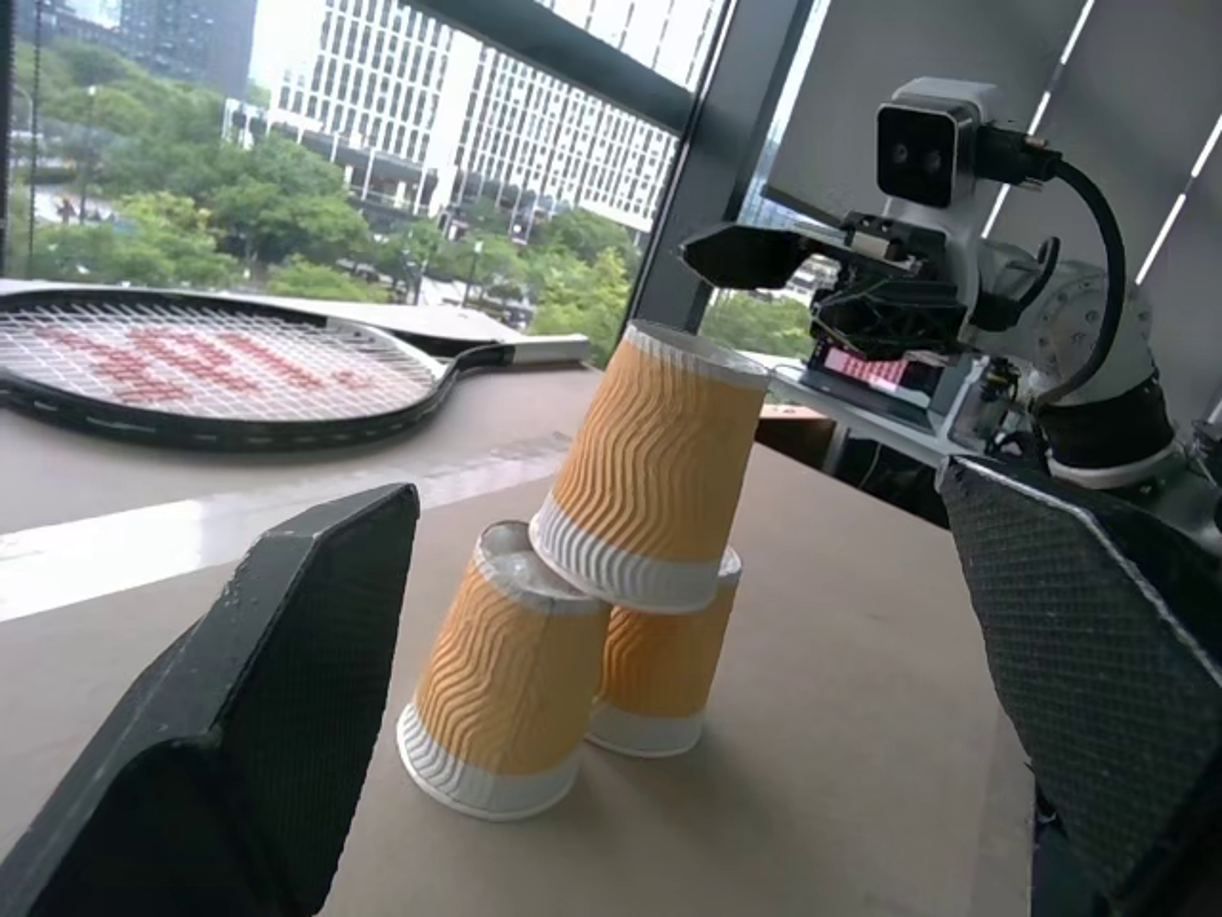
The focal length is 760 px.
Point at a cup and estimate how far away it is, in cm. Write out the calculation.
Position in the image: (493, 721)
Edges: (459, 811), (561, 578)
Span in pixels = sqrt((561 - 459)^2 + (811 - 578)^2) = 254 px
True span: about 8.7 cm
Distance from the camera = focal length * true span / span in pixels = 760 * 8.7 / 254 = 26.0 cm
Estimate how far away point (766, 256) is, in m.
0.354
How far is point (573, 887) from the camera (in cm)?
24.0
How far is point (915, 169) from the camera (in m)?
0.351
